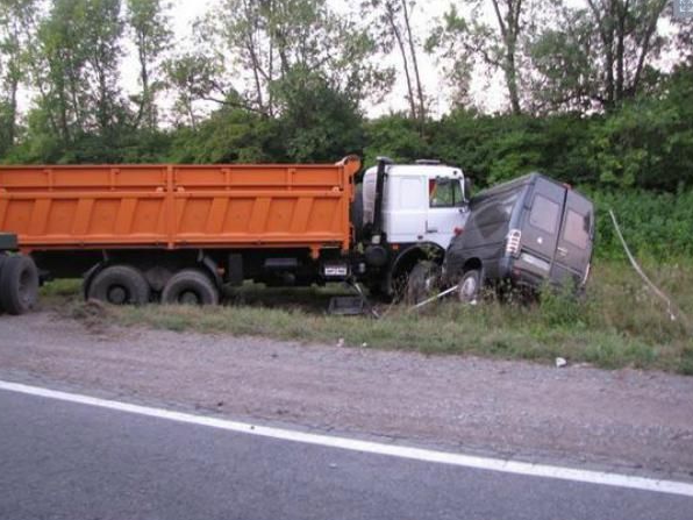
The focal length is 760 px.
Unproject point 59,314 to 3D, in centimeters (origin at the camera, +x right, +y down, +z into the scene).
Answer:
(-411, 78, 1082)

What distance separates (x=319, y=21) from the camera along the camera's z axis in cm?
2613

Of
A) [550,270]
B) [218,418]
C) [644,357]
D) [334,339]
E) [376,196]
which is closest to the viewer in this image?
[218,418]

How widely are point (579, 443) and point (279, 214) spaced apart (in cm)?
765

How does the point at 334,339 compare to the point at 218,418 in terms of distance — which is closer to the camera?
the point at 218,418

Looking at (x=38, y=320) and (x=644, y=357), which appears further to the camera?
(x=38, y=320)

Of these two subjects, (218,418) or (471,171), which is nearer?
(218,418)

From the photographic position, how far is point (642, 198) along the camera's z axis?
65.6 feet

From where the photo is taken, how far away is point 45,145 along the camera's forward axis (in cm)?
3129

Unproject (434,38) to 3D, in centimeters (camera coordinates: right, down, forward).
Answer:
(301, -756, 2587)

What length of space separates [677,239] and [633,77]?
20.9ft

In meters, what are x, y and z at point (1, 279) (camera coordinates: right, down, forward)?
(-4.96, 0.28, 10.86)

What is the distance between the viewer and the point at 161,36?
3116cm

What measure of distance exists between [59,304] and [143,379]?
6.19 m

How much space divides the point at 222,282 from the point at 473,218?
4.24 metres

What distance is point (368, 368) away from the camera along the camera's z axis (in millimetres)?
7499

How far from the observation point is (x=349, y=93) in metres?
25.9

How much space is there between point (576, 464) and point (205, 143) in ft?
75.9

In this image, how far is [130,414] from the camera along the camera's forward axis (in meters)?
5.79

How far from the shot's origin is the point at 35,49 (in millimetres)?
31440

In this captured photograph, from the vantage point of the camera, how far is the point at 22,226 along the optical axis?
12.1 meters

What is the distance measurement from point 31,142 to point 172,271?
2348 cm

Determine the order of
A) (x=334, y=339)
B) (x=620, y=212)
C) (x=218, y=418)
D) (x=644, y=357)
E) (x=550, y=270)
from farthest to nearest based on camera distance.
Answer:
(x=620, y=212) → (x=550, y=270) → (x=334, y=339) → (x=644, y=357) → (x=218, y=418)
